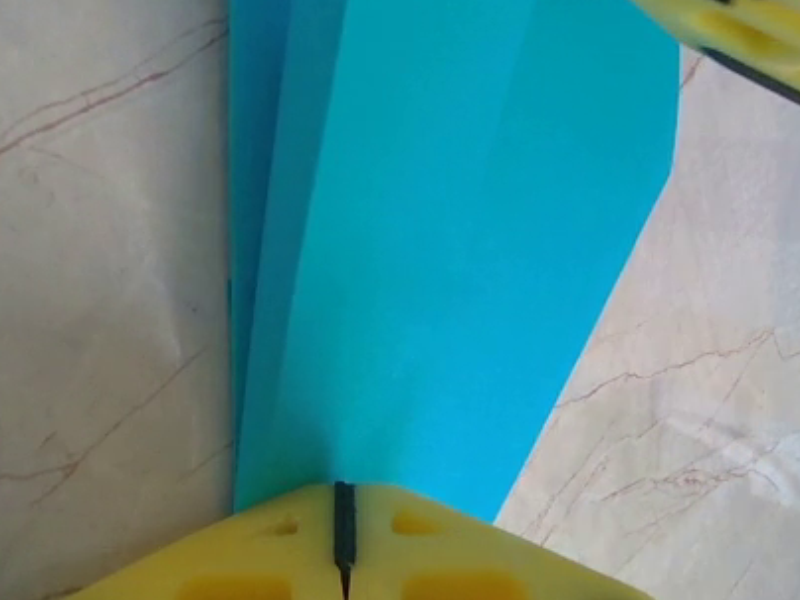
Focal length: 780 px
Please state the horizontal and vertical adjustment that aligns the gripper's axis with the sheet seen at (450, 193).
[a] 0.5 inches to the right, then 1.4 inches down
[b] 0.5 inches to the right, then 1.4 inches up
b
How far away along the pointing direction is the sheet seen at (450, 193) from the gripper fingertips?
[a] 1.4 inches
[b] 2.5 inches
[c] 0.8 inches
c
